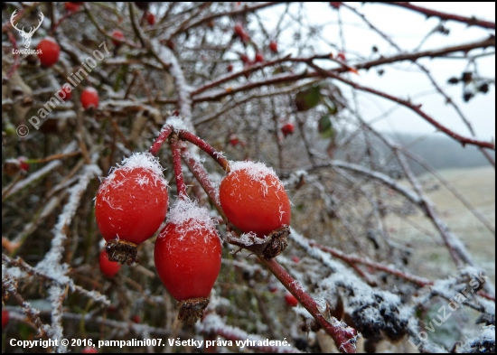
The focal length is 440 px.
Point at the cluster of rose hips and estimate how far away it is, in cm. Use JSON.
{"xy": [185, 219], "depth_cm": 8.1}
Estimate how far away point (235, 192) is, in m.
0.076
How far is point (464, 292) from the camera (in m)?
0.116
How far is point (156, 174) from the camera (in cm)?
8.0
